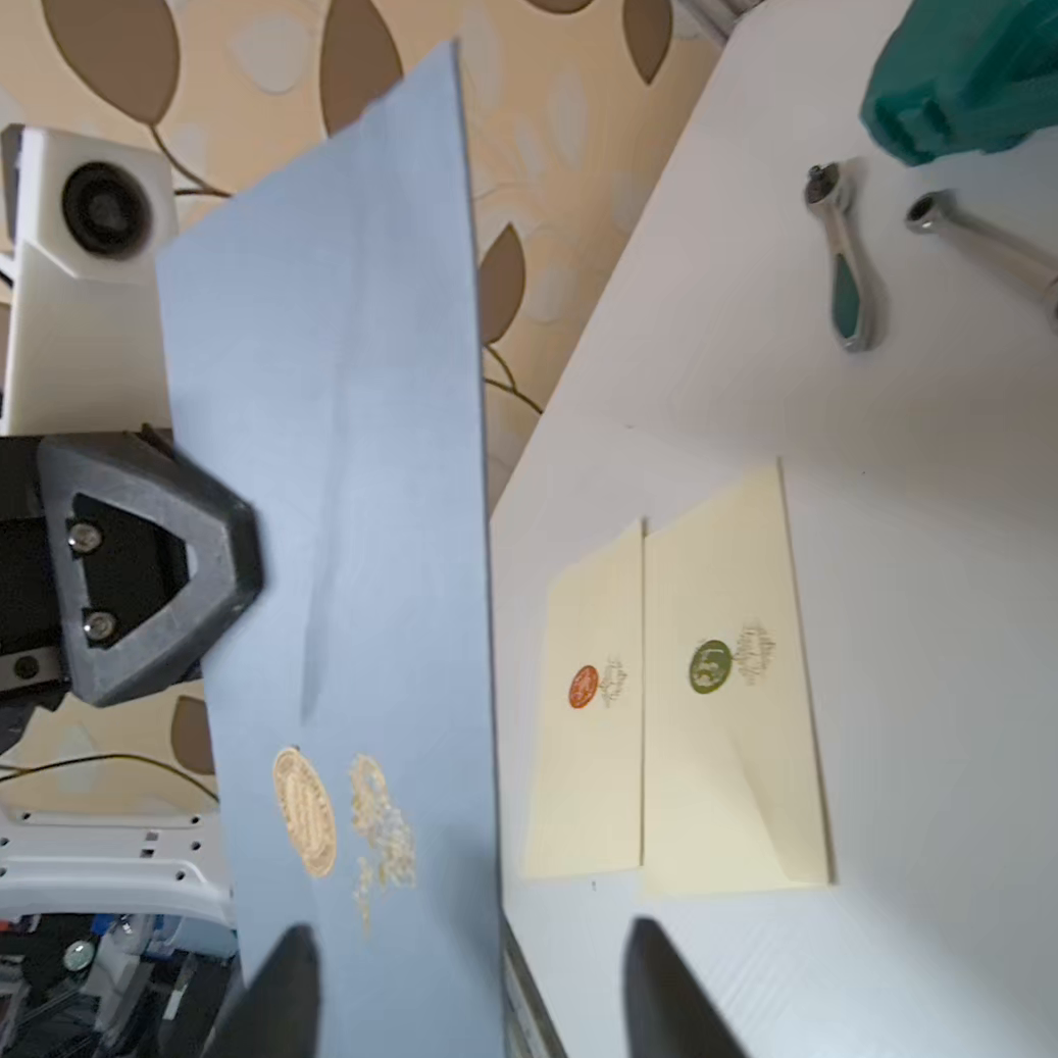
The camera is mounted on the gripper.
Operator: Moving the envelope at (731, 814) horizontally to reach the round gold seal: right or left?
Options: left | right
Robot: left
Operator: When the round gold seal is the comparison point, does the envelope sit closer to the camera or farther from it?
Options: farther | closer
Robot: farther
